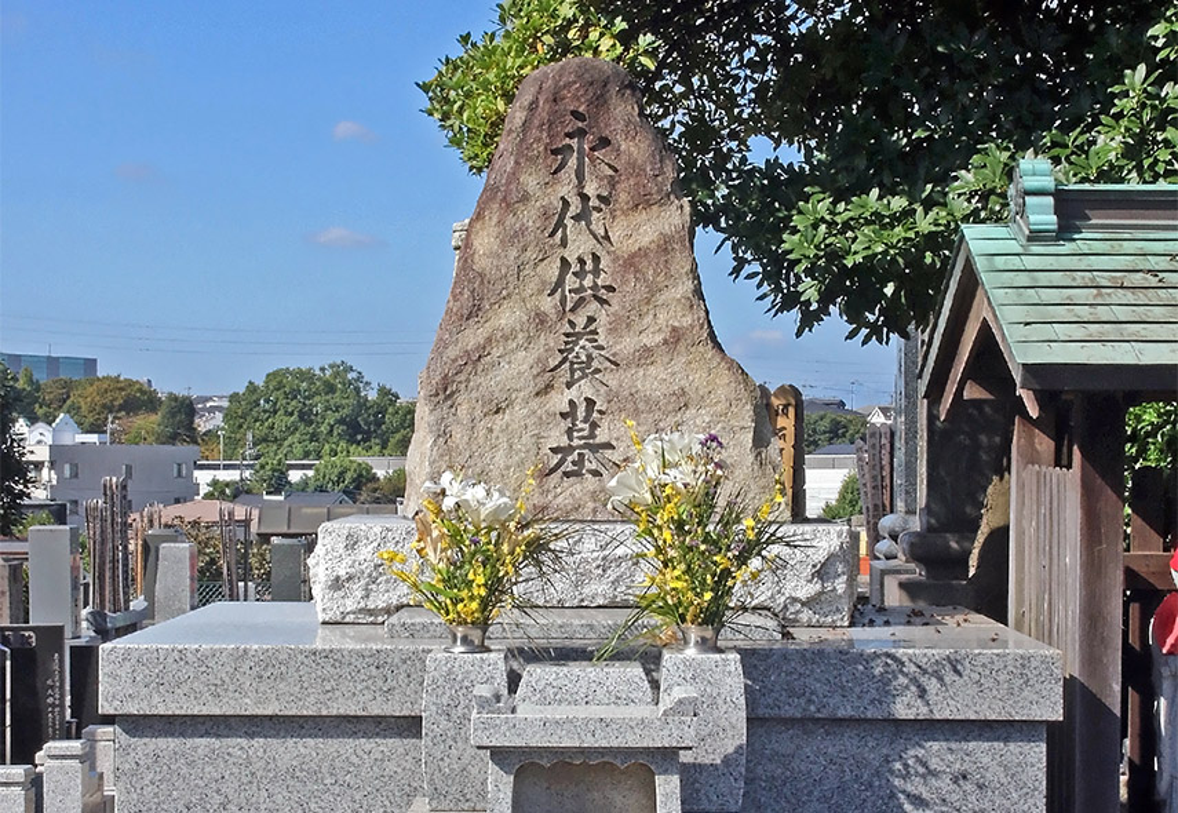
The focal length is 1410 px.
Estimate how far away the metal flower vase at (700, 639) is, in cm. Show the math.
Opposite edges: (682, 639), (718, 639)
Real span: about 14.6 cm
Apparent span = 718 - 682 = 36 px
Distance from the camera = focal length * real span / apparent span = 1410 * 14.6 / 36 = 571.8 cm
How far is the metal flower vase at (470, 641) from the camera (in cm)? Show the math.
Opposite edges: (447, 649), (488, 648)
Real span: about 16.8 cm
Apparent span = sqrt((488 - 447)^2 + (649 - 648)^2) = 41 px
Distance from the camera = focal length * real span / apparent span = 1410 * 16.8 / 41 = 577.8 cm
